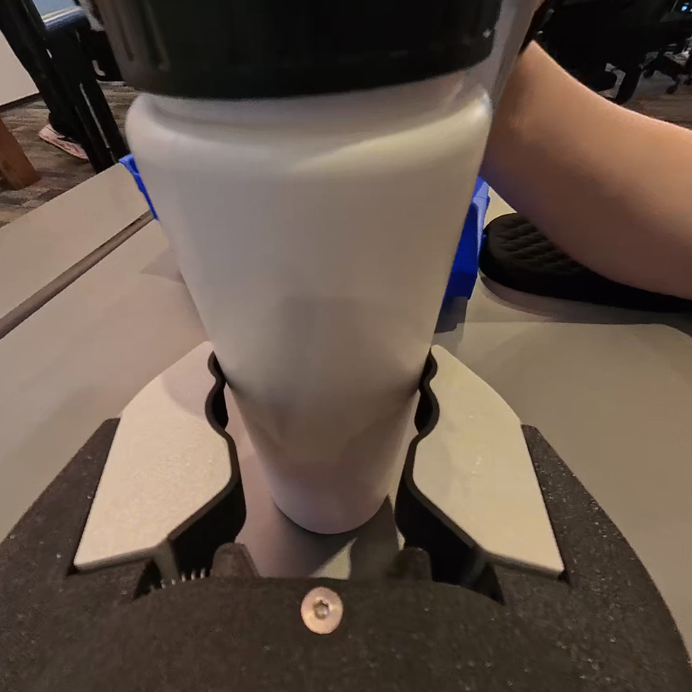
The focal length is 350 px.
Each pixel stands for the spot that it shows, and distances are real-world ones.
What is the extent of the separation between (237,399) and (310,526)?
0.085 m

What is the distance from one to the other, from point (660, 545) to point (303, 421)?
20.9 centimetres

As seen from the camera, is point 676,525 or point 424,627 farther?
point 676,525

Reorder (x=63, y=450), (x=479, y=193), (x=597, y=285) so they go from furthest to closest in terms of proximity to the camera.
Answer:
(x=597, y=285) → (x=479, y=193) → (x=63, y=450)

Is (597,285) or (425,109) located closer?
(425,109)

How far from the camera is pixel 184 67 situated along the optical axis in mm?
46

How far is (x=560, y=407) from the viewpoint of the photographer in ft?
0.793

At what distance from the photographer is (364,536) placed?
0.180 metres

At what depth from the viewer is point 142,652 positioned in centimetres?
4.1

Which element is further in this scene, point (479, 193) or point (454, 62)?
point (479, 193)

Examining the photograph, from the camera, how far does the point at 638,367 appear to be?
268 millimetres

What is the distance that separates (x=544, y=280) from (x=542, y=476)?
289mm

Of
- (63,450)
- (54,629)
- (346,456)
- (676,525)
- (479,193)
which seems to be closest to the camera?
(54,629)

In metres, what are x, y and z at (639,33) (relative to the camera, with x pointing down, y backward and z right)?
(-1.237, -1.536, 1.162)

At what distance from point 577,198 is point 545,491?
0.681 feet

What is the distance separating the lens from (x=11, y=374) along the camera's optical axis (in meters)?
0.255

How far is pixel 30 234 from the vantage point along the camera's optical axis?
1.334 ft

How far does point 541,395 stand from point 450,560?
0.713 feet

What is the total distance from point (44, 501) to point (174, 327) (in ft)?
0.828

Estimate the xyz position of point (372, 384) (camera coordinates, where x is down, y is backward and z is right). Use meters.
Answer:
(0.010, -0.091, 0.007)

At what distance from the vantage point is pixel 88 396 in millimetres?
241

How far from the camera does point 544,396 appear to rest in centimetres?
24.8

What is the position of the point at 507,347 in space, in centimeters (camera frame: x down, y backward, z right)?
(0.2, -28.1, 12.6)
